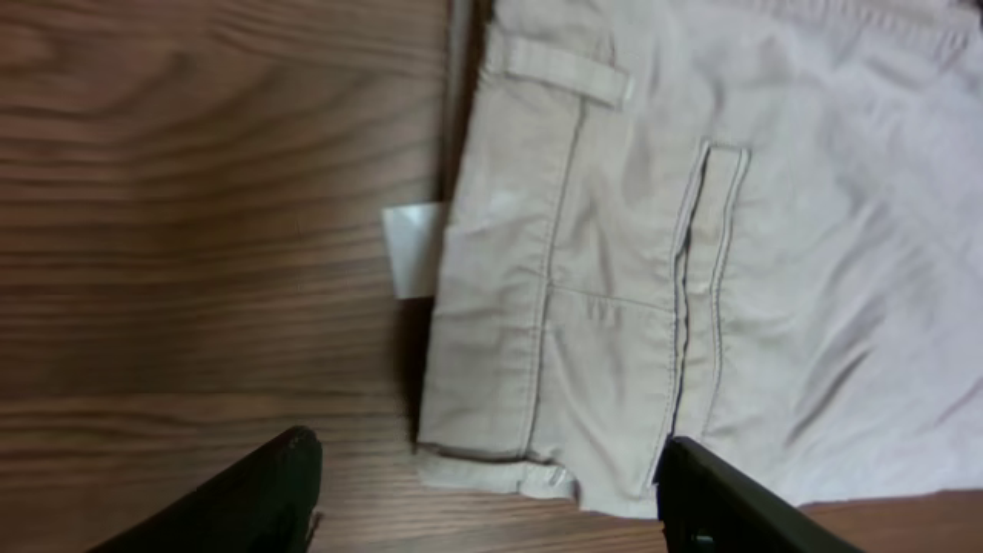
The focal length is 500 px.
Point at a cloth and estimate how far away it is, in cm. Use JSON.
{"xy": [711, 284], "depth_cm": 19.6}
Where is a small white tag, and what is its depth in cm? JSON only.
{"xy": [415, 221], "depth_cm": 19.7}
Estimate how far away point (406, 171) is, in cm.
19.4
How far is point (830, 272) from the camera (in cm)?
21.2
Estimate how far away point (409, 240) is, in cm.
19.7
